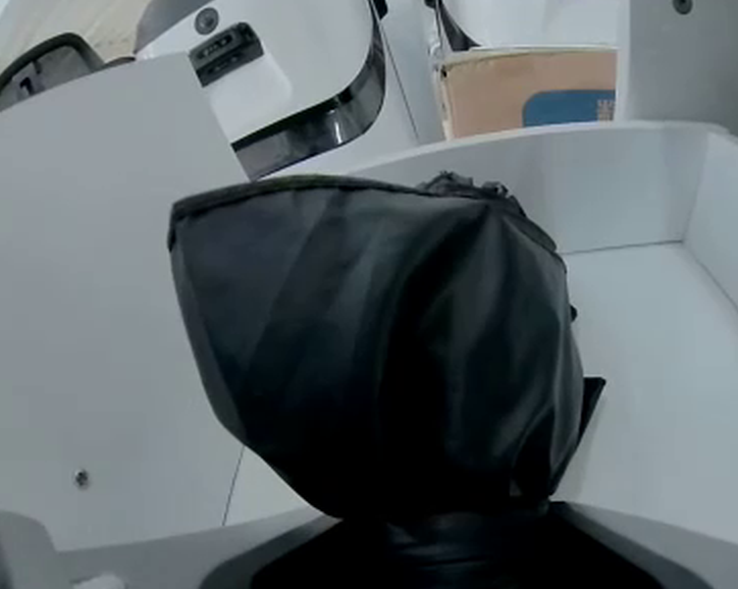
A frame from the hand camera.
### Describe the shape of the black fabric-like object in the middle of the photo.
It is rounded and bulging on the right, with a pointed corner at the upper left.

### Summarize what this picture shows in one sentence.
A shiny black covered object fills the center of the view, surrounded by white and grey panels, with a tan surface bearing a blue patch in the background.

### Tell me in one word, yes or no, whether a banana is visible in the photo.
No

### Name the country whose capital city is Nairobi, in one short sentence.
Nairobi is the capital of Kenya.

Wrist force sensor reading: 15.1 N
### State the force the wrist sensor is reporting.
15.1 N

### Give me the depth of the spot @ <367, 351>. In millimeters, please. Digits only.
67

